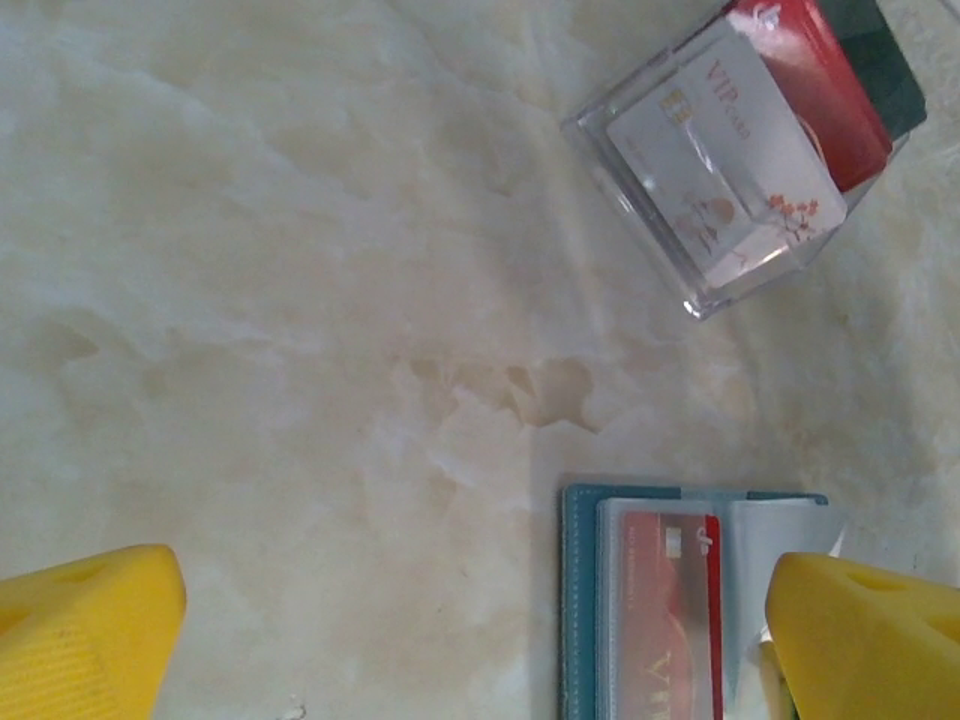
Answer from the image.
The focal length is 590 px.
The way the white VIP card at x=714, y=143 must go, vertically in the frame, to land at the red card at x=788, y=30 is up.
For horizontal centring in the image, the white VIP card at x=714, y=143 has to move to the left.
To align with the gripper, the red card at x=788, y=30 must be shifted in the image frame to the left.
